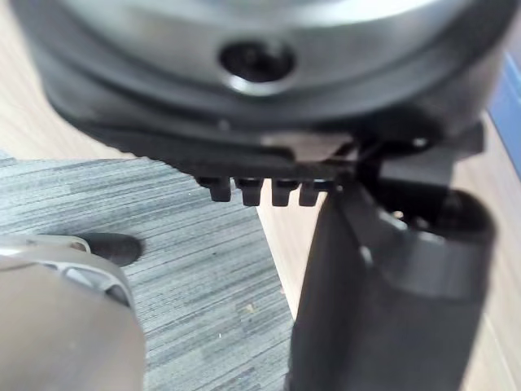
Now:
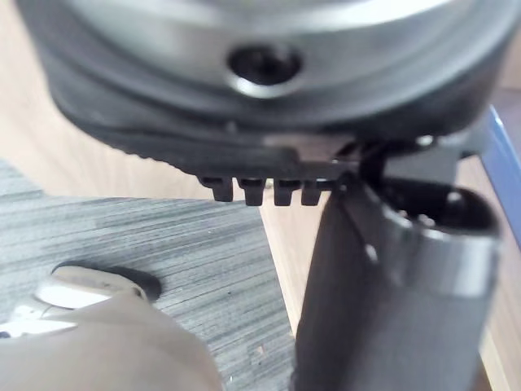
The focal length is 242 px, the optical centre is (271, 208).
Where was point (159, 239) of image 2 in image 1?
[136, 202]
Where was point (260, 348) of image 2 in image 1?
[249, 305]
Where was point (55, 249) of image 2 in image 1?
[31, 215]
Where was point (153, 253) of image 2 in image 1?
[131, 216]
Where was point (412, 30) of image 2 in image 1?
moved
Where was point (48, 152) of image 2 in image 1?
out of view
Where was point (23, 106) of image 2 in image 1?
out of view
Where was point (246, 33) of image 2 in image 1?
moved
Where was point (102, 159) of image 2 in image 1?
[37, 108]
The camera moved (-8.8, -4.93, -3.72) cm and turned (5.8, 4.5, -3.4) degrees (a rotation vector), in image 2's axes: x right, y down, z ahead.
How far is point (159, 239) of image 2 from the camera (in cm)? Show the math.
Same point in image 1: (136, 202)
Lens distortion: small
Without the rotation = (136, 202) rotated by (-5.8, -4.5, 3.4) degrees = (110, 218)
Disparity in x = 110 - 159 = -49 px
Pixels from centre = 110 - 271 = -161 px
Depth = (focal length * move right - pixels from centre * move ahead) / disparity = (242 * (-8.8) - (-161) * (-3.72)) / (-49) = (-2129.6 - 598.92) / (-49) = -2728.52 / (-49) = 55.7 cm
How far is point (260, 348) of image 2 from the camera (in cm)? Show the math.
Same point in image 1: (249, 305)
Lens distortion: small
Without the rotation = (249, 305) rotated by (-5.8, -4.5, 3.4) degrees = (221, 334)
Disparity in x = 221 - 260 = -39 px
Pixels from centre = 221 - 271 = -50 px
Depth = (focal length * move right - pixels from centre * move ahead) / disparity = (242 * (-8.8) - (-50) * (-3.72)) / (-39) = (-2129.6 - 186) / (-39) = -2315.6 / (-39) = 59.4 cm
